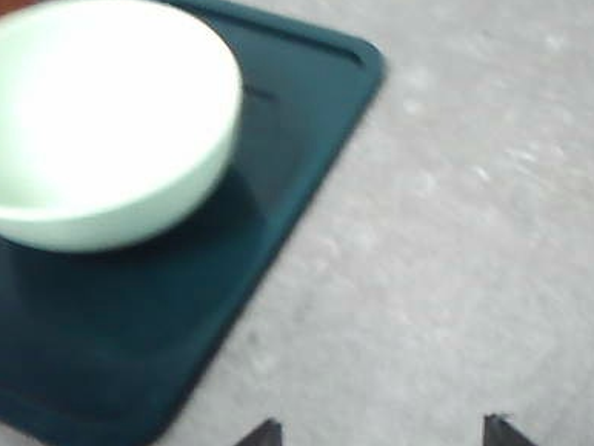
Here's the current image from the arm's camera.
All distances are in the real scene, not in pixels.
Q: Between the point at column 317, row 277 and the point at column 263, row 205, what's the distance? Reply in plain English.
A: I get 0.048 metres.
Q: what is distance of the point at column 193, row 372 to the camera
Reply in plain English.
A: I'd estimate 0.290 metres.
Q: Guess how far the point at column 151, row 383 is from the lens. Reply in plain English.
A: 0.290 metres.
Q: What's the distance between the point at column 193, row 372 and the point at column 473, row 214? Reply in plain English.
A: About 0.152 metres.
Q: The point at column 317, row 277 further away than the point at column 120, row 422? Write 1 for yes and 0 for no.
A: 1
